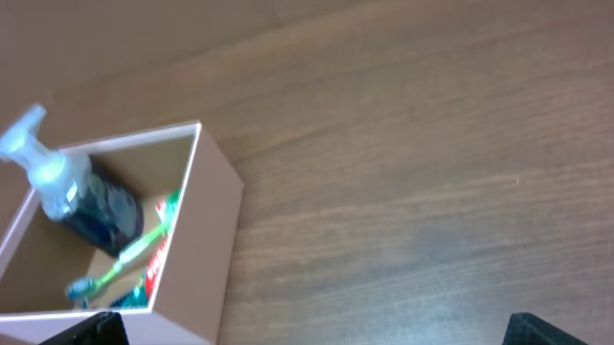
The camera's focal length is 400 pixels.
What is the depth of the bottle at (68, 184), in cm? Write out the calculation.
Physical span ≈ 16.0 cm
Opposite edges: (10, 128), (129, 242)
Span in pixels = sqrt((129 - 10)^2 + (242 - 128)^2) = 165 px
Distance from the camera = focal length * physical span / span in pixels = 400 * 16.0 / 165 = 38.8 cm
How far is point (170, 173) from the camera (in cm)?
45.4
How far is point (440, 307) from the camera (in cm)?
32.5
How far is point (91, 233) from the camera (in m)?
0.414
